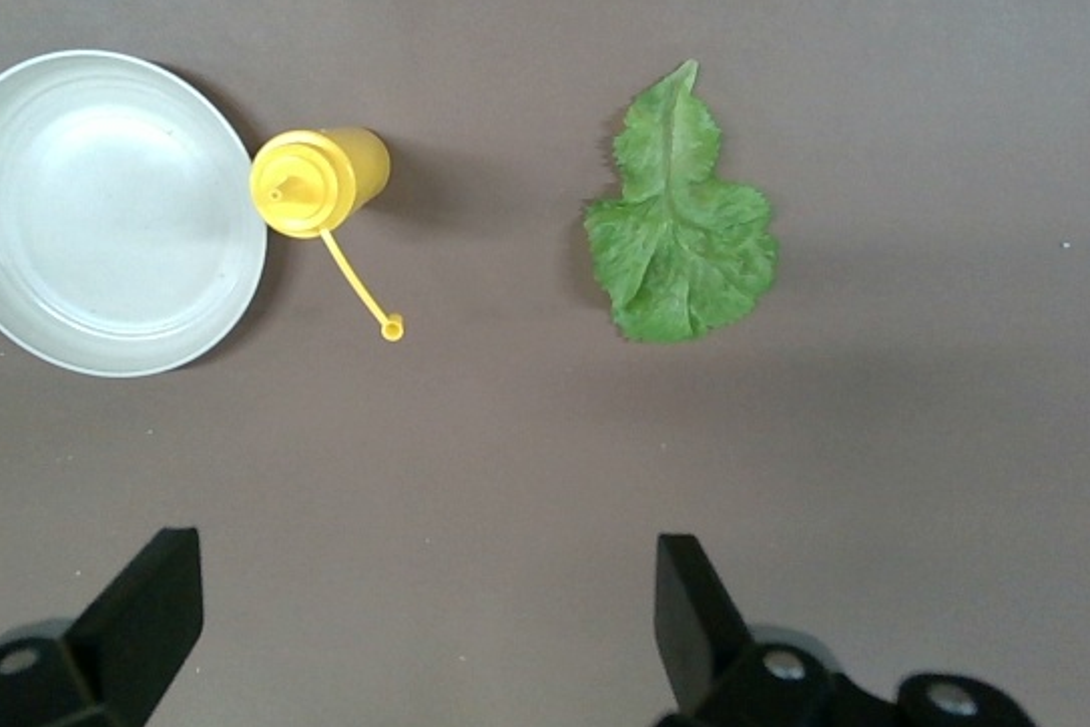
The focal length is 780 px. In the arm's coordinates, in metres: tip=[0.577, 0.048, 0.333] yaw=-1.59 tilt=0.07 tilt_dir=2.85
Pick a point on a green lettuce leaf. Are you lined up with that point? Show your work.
Green lettuce leaf: at (685, 250)
Where the gripper would land: (474, 267)
Error right in the picture ≈ 0.129 m
Error up in the picture ≈ 0.012 m
Picture right, in the arm's axes = (cos(yaw), sin(yaw)) = (cos(-1.59), sin(-1.59)) = (-0.019, -1.000)
Picture up, in the arm's axes = (-sin(yaw), cos(yaw)) = (1.000, -0.019)
Move = error right × picture right + error up × picture up = 0.129 × (-0.019, -1.000) + 0.012 × (1.000, -0.019) = (0.010, -0.129) m
Goal = tip + move = (0.577, 0.048) + (0.010, -0.129) = (0.587, -0.081) m
Distance to move = √(0.010² + (-0.129)²) = 0.129 m
Lined up (within 0.02 m)? 0.129 ≥ 0.02, so no
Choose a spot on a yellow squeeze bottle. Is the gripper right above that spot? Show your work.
Yellow squeeze bottle: at (310, 175)
Where the gripper would land: (474, 267)
Error right in the picture ≈ -0.066 m
Error up in the picture ≈ 0.068 m
Picture right, in the arm's axes = (cos(yaw), sin(yaw)) = (cos(-1.59), sin(-1.59)) = (-0.019, -1.000)
Picture up, in the arm's axes = (-sin(yaw), cos(yaw)) = (1.000, -0.019)
Move = error right × picture right + error up × picture up = -0.066 × (-0.019, -1.000) + 0.068 × (1.000, -0.019) = (0.069, 0.065) m
Goal = tip + move = (0.577, 0.048) + (0.069, 0.065) = (0.646, 0.113) m
Distance to move = √(0.069² + 0.065²) = 0.095 m
Lined up (within 0.02 m)? 0.095 ≥ 0.02, so no
